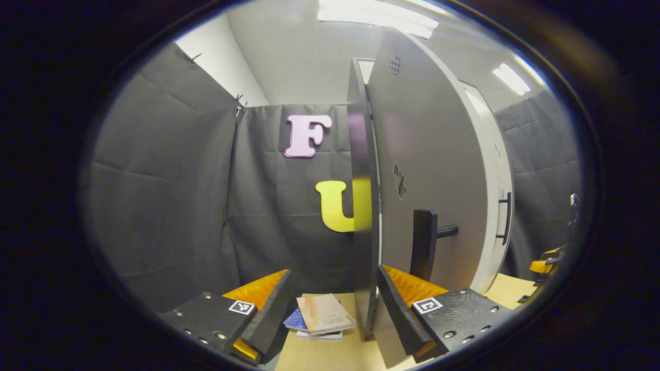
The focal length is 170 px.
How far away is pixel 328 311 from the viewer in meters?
0.535

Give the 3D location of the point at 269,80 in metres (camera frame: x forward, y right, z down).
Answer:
(1.854, -0.915, -1.844)

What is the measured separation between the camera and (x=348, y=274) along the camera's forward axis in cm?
84.4

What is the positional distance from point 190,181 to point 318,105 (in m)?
0.980

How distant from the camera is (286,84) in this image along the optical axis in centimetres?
203.1

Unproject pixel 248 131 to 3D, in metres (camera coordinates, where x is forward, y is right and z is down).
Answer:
(0.923, -0.533, -0.414)

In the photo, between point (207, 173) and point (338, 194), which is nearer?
point (207, 173)

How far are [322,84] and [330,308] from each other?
9.595ft

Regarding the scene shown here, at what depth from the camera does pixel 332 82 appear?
2.061 m

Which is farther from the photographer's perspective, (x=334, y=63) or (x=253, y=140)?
(x=334, y=63)

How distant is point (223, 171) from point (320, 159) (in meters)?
0.587

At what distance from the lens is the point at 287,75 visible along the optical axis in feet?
5.944

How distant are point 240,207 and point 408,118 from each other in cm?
90.0

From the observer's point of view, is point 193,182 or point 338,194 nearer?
point 193,182

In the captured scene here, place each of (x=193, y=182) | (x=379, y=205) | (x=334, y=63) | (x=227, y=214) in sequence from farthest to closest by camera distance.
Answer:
(x=334, y=63)
(x=227, y=214)
(x=193, y=182)
(x=379, y=205)

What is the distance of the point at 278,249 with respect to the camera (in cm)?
81.0

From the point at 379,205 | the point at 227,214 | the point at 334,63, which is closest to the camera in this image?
the point at 379,205

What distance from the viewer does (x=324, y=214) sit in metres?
0.880

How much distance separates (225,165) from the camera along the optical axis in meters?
0.826

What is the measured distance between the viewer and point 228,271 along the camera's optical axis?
2.110 feet

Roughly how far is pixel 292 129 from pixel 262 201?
534 millimetres

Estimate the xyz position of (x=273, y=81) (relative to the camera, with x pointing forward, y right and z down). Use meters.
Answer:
(1.908, -0.879, -1.841)

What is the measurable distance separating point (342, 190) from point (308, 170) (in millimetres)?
232
